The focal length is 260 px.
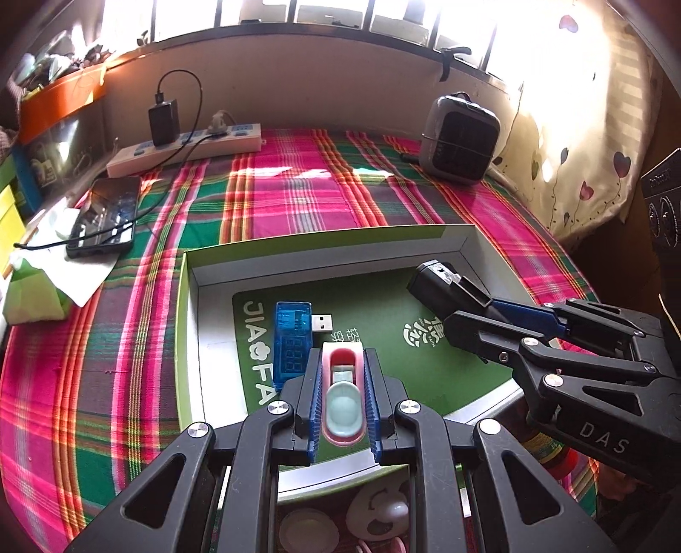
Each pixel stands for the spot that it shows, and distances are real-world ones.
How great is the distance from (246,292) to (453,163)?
1.116 ft

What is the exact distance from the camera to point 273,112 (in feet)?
1.333

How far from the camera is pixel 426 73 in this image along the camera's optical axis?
0.373 metres

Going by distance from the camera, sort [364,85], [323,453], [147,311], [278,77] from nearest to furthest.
[323,453]
[147,311]
[278,77]
[364,85]

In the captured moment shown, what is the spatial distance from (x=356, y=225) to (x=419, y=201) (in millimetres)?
109

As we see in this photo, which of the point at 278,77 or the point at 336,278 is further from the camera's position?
the point at 278,77

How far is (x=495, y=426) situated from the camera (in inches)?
2.43

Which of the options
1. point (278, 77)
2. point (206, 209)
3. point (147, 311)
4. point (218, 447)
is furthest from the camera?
point (278, 77)

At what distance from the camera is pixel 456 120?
28.4cm

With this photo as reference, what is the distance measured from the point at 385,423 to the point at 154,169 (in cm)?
40.5

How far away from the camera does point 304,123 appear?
0.434 meters

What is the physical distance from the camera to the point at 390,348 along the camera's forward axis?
0.164 m

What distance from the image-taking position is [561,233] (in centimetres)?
42.9

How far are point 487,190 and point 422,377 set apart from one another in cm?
38.3

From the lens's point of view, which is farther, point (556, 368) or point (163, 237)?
point (163, 237)

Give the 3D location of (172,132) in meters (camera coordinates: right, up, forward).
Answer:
(-0.246, 0.230, 0.276)

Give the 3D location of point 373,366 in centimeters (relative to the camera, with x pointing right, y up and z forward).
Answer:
(1.3, -3.1, 10.1)

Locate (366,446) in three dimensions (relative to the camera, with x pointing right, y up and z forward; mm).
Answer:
(14, -84, 122)

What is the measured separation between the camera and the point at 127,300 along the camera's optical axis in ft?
0.500

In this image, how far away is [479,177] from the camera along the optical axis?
1.129 feet

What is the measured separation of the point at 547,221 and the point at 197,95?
774mm

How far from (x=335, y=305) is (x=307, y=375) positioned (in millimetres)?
86

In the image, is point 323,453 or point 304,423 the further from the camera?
point 323,453
